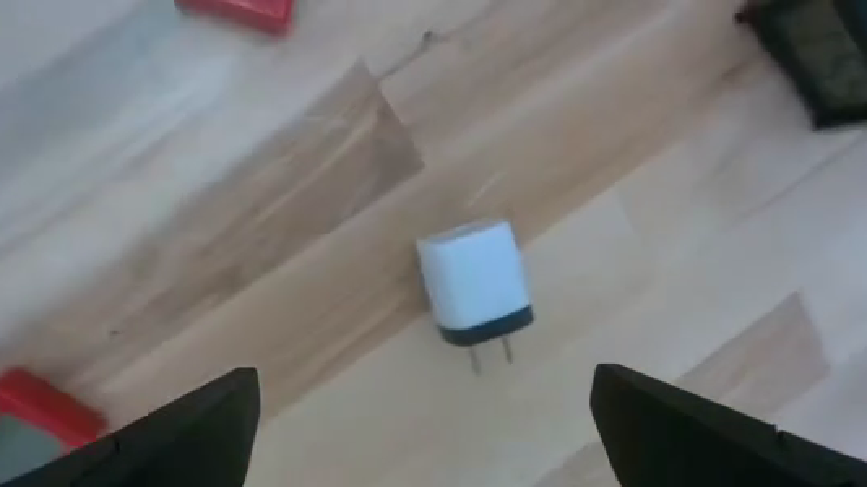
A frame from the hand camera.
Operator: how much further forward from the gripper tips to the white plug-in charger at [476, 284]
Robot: I'd say 5.6 centimeters.
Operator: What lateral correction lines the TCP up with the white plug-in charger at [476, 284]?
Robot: Should be 1.8 centimeters right.
